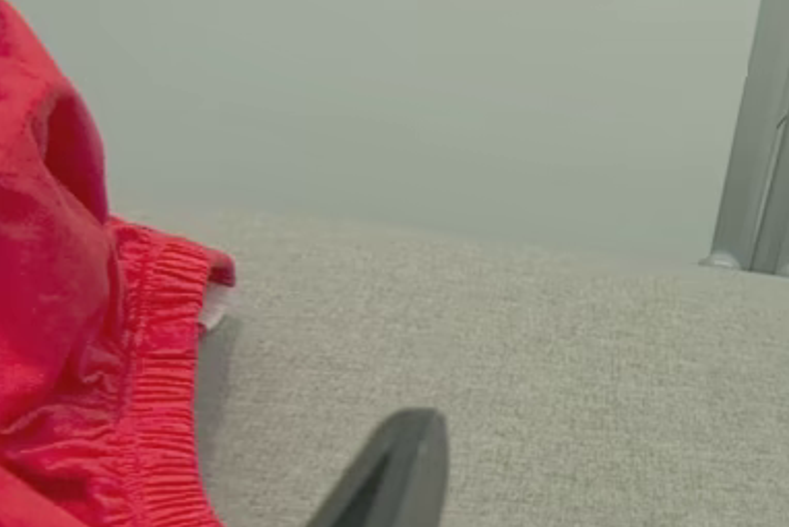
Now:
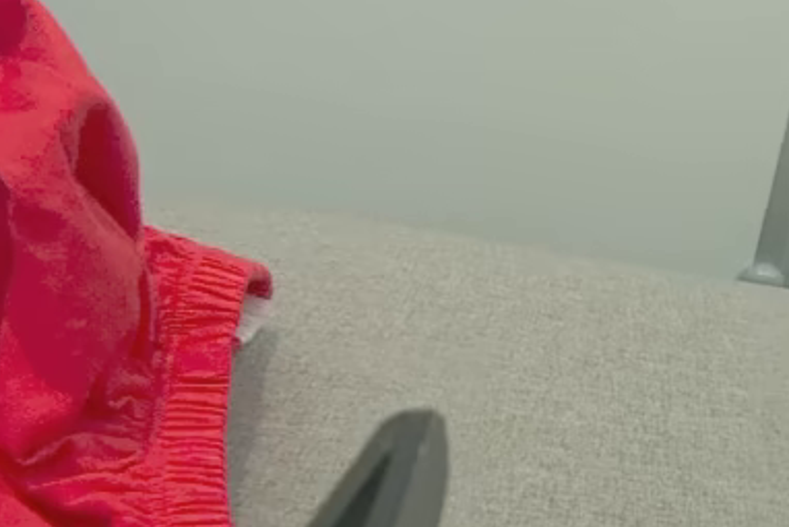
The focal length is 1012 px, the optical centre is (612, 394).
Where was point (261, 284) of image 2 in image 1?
[224, 271]
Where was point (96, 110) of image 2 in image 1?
[62, 101]
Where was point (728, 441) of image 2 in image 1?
[673, 407]
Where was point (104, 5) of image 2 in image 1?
[64, 15]
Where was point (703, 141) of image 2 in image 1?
[657, 135]
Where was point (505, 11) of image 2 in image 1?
[459, 12]
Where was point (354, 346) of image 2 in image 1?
[316, 329]
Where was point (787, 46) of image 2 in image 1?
[735, 40]
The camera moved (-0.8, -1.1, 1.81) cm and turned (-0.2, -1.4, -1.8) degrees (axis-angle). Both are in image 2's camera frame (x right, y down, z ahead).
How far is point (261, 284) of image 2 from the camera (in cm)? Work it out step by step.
Match in image 1: (224, 271)
Lens distortion: small
Without the rotation = (224, 271) rotated by (0.2, 1.4, 1.8) degrees = (256, 257)
Parallax in y = 257 - 284 = -27 px
Pixels from centre = 257 - 394 = -137 px
Depth = (focal length * move down - pixels from centre * move ahead) / parallax = (1012 * (-1.1) - (-137) * 1.81) / (-27) = (-1113.2 - (-247.97)) / (-27) = -865.23 / (-27) = 32.0 cm
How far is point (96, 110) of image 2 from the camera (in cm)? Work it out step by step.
Match in image 1: (62, 101)
Lens distortion: small
Without the rotation = (62, 101) rotated by (0.2, 1.4, 1.8) degrees = (102, 84)
Parallax in y = 84 - 110 = -26 px
Pixels from centre = 84 - 394 = -310 px
Depth = (focal length * move down - pixels from centre * move ahead) / parallax = (1012 * (-1.1) - (-310) * 1.81) / (-26) = (-1113.2 - (-561.1)) / (-26) = -552.1 / (-26) = 21.2 cm
